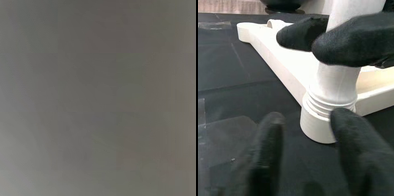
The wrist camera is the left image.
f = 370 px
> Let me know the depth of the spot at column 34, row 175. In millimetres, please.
55 millimetres
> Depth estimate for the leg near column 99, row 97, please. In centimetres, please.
4.7 centimetres
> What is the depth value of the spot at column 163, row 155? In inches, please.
2.0 inches
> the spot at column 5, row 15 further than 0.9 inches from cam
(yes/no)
Yes
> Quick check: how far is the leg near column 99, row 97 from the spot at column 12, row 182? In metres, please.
0.021 metres
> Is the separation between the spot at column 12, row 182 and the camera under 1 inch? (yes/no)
No
